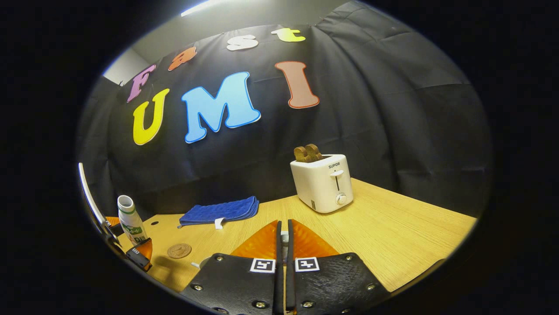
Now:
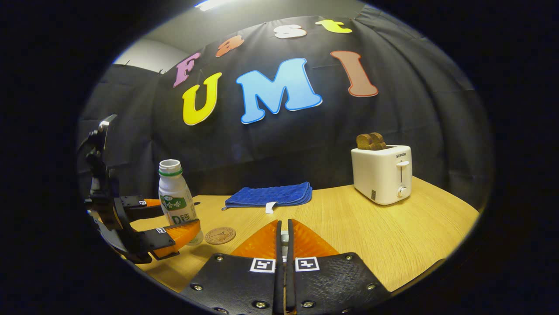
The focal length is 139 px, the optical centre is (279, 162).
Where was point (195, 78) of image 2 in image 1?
[146, 94]
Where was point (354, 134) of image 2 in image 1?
[292, 147]
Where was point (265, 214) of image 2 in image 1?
[215, 229]
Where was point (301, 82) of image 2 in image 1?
[241, 97]
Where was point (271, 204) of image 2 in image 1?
[220, 220]
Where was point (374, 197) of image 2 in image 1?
[314, 207]
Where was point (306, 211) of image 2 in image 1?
[252, 224]
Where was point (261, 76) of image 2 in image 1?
[205, 93]
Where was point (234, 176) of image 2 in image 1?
[184, 195]
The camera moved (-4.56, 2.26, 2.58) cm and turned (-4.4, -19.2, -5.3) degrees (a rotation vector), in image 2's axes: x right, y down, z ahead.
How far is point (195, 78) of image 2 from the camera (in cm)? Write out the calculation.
Same point in image 1: (146, 94)
Lens distortion: too large to triangulate
Depth by eye ≈ 60.8 cm
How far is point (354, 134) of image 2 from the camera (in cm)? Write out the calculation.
Same point in image 1: (292, 147)
Lens distortion: too large to triangulate
Depth by eye ≈ 49.1 cm
